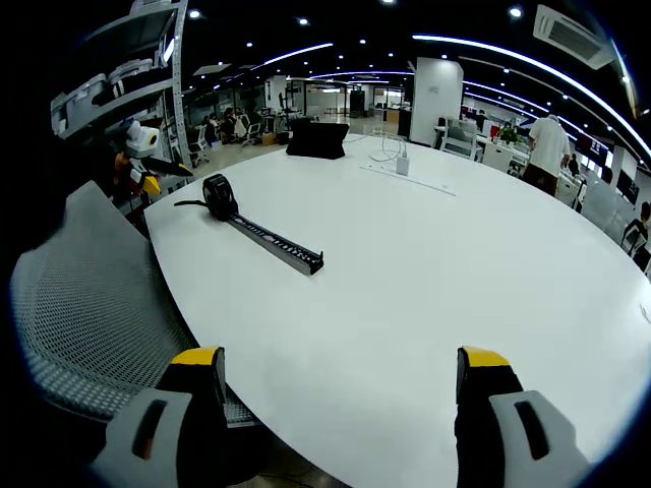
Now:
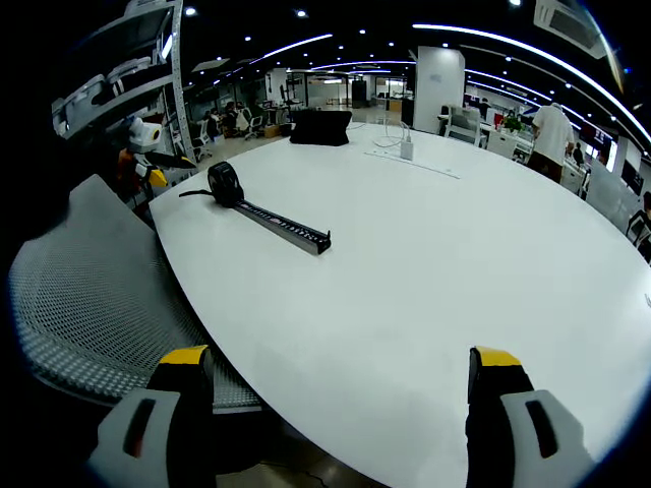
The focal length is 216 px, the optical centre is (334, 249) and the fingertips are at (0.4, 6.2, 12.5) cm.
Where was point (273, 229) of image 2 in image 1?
[266, 246]
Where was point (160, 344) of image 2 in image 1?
[155, 361]
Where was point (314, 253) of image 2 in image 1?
[306, 274]
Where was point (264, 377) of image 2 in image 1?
[255, 393]
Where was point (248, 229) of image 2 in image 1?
[242, 245]
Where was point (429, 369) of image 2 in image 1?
[418, 381]
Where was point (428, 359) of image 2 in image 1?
[417, 372]
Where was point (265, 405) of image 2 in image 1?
[257, 420]
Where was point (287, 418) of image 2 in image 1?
[276, 432]
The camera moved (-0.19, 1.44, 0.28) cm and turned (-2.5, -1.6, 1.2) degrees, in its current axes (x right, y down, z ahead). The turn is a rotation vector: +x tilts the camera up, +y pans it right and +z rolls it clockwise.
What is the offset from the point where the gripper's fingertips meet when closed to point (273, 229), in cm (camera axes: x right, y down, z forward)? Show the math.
In image 1: (266, 246)
Lens distortion: small
With the camera's turn undone = (266, 246) rotated by (2.5, 1.6, -1.2) degrees = (272, 238)
Parallax in y = 238 - 229 = 9 px, too small to triangulate
Depth by eye ≈ 31.8 cm
Right of the camera ≈ -9.3 cm
Down from the camera ≈ -3.2 cm
Offset = (right, down, depth) - fingertips = (-9.3, -3.2, 31.8) - (0.4, 6.2, 12.5) = (-9.7, -9.4, 19.3) cm
Is that point where the fingertips would close? no
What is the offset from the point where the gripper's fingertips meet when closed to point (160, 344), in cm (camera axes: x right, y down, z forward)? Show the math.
In image 1: (155, 361)
Lens distortion: too large to triangulate
Depth by eye ≈ 15.3 cm
Right of the camera ≈ -18.1 cm
Down from the camera ≈ 9.8 cm
Offset = (right, down, depth) - fingertips = (-18.1, 9.8, 15.3) - (0.4, 6.2, 12.5) = (-18.5, 3.6, 2.8) cm
Is that point where the fingertips would close? no
